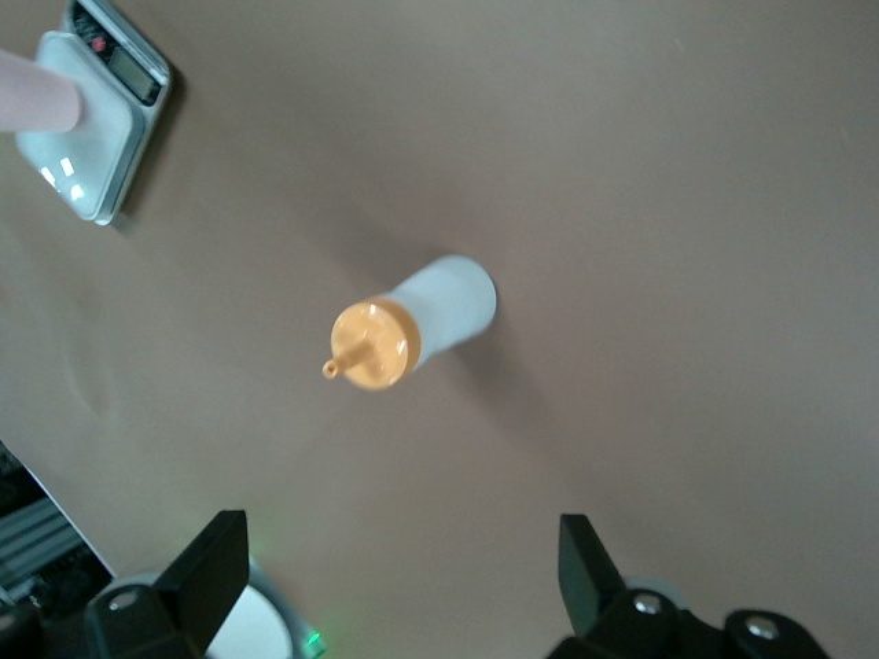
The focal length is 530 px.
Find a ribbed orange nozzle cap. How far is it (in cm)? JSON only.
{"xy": [374, 339], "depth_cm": 32.3}
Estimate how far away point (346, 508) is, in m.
0.571
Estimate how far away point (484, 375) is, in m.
0.470
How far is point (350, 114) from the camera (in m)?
0.463
